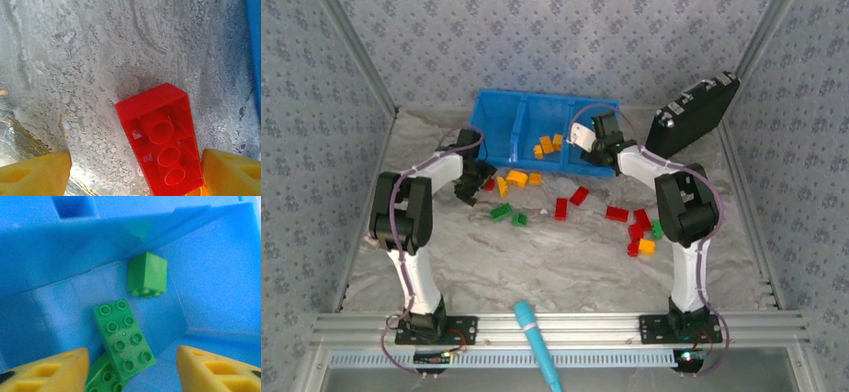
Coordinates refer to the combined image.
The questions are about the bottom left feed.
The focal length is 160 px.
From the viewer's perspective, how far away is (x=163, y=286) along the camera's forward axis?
0.566 feet

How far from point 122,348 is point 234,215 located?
15.9 cm

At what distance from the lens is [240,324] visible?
17.9 cm

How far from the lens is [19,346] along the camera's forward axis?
122 mm

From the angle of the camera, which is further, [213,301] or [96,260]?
[213,301]

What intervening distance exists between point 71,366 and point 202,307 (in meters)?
0.18

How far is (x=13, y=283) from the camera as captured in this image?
8.6 centimetres

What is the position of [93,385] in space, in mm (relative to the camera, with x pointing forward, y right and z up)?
(131, -31, -76)

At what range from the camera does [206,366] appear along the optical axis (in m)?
0.07

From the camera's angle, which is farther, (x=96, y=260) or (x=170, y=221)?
(x=96, y=260)

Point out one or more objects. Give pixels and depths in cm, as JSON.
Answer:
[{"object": "green two-by-four brick", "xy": [123, 339], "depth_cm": 14.5}, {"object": "smaller green brick", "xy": [147, 274], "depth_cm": 16.2}]

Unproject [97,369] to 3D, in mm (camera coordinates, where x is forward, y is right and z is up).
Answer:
(139, -29, -66)

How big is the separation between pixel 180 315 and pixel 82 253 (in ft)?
0.60

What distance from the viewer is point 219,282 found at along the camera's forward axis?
18.0 centimetres

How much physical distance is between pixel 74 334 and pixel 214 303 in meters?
0.16

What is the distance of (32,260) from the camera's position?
62 mm

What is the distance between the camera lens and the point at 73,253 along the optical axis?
0.08 metres

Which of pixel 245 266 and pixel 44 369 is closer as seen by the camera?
pixel 44 369
